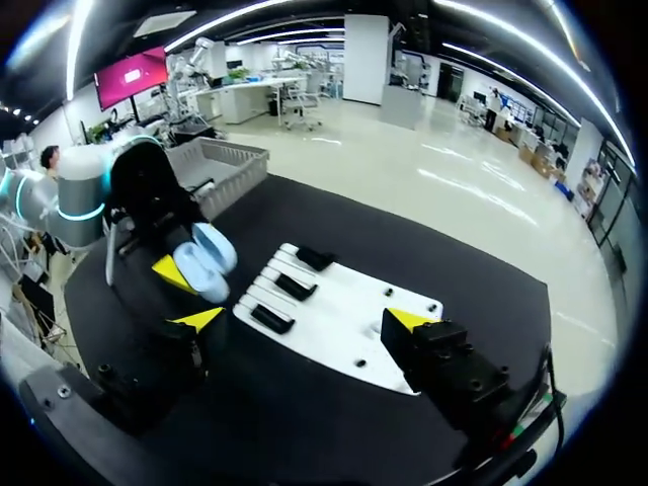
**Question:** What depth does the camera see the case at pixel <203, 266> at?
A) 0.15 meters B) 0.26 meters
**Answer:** A) 0.15 meters

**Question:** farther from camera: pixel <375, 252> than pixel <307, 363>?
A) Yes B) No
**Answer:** A) Yes

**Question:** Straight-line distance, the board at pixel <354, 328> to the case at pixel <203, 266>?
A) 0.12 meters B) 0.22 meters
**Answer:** B) 0.22 meters

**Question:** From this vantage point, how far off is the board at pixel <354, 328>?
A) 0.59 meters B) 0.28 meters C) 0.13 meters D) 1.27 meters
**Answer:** B) 0.28 meters

